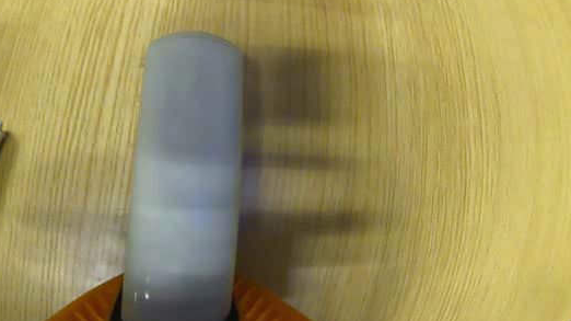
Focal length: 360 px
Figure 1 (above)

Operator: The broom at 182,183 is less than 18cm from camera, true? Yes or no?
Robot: Yes
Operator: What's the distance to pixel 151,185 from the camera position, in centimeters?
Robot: 10.0cm
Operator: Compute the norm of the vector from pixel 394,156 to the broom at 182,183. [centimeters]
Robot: 11.3cm
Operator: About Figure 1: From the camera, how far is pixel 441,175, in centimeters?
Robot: 17.9cm
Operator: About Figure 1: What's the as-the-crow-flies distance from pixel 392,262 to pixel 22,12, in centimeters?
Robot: 25.0cm
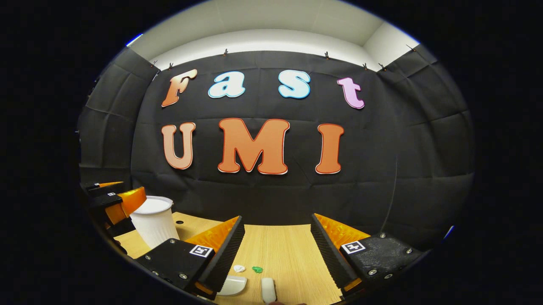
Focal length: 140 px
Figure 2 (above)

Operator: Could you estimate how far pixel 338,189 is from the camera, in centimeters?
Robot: 69.8cm
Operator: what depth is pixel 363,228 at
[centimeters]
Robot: 66.2cm
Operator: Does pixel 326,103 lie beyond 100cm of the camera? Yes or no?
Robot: No
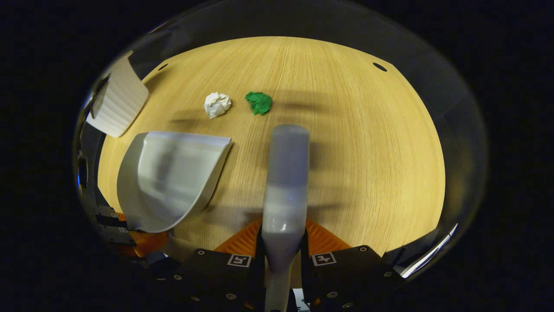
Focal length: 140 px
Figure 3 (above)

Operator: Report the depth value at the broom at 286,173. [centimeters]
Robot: 10.9cm
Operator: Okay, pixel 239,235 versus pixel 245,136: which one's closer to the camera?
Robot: Pixel 239,235
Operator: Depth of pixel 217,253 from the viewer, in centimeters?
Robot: 6.6cm
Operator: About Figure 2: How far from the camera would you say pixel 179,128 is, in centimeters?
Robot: 66.9cm
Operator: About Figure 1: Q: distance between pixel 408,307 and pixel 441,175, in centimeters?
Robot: 8.0cm
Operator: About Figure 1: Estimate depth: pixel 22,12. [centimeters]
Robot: 13.4cm
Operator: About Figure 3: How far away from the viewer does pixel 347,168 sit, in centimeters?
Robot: 16.2cm
